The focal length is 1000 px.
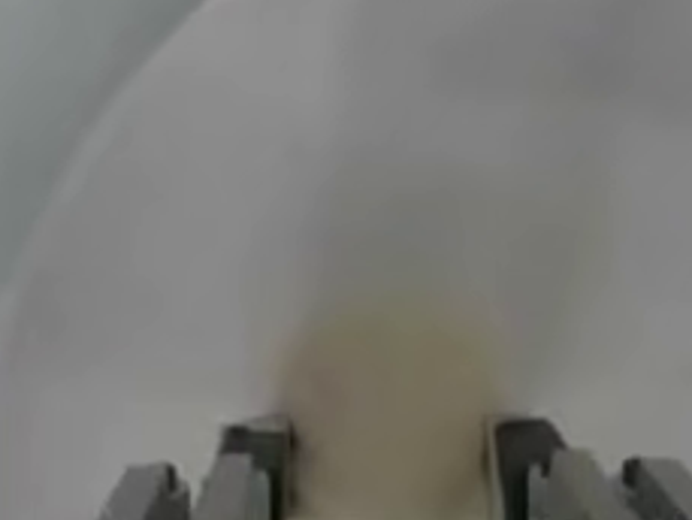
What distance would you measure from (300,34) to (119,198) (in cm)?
5.5

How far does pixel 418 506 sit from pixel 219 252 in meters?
0.080

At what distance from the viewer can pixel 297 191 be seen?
0.235m

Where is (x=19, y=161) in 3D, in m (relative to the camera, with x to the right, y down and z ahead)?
(-0.077, -0.023, 0.234)

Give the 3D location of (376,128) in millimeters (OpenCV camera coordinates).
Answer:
(7, -31, 235)

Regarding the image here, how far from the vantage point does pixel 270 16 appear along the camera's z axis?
0.219m

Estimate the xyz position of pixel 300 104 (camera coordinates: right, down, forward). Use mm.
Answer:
(-11, -36, 229)

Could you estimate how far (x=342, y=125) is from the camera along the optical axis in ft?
0.765

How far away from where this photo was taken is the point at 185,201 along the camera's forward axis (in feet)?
0.753

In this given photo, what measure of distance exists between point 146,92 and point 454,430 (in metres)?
0.109

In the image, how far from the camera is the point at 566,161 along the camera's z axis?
9.54 inches

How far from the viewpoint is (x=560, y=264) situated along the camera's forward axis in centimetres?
24.7

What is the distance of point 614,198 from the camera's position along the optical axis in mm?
246

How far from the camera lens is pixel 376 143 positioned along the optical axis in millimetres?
235

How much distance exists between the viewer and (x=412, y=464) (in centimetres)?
25.1

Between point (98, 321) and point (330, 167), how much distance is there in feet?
0.213

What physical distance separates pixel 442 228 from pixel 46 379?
0.326 ft

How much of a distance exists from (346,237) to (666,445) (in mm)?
99
